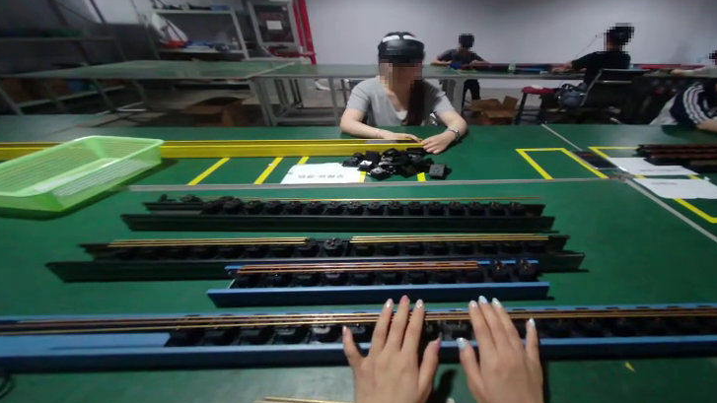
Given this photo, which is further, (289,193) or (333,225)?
(289,193)

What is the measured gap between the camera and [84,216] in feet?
2.714

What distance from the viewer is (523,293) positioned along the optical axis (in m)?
0.471

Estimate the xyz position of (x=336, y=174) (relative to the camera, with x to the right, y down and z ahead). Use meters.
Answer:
(-0.062, -0.110, 0.951)

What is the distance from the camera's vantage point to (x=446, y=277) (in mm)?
495

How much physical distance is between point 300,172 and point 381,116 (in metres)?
0.639

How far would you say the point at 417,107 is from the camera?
133.1 cm

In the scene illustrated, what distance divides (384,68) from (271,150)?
26.35 inches

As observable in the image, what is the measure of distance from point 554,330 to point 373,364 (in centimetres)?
23.2

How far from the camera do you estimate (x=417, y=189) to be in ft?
2.683

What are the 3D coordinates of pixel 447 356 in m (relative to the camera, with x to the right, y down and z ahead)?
(0.124, 0.277, 0.443)

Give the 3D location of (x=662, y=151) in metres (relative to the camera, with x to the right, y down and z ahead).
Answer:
(1.093, -0.230, 0.906)

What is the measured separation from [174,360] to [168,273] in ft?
0.668

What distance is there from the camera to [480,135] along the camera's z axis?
116.7 cm

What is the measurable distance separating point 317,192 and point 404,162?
284 mm

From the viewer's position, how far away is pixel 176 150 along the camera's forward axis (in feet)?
3.668

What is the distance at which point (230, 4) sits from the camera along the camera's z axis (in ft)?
17.113

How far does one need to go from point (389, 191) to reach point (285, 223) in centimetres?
27.2

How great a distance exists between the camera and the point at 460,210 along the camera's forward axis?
0.633m
